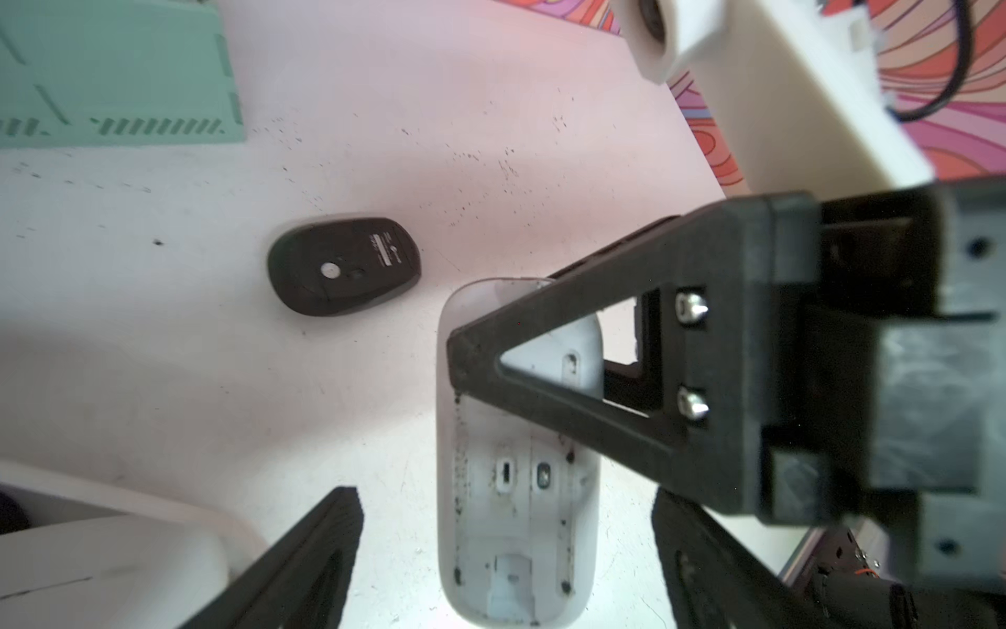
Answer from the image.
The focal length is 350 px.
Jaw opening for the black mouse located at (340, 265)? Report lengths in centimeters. around 6.0 centimetres
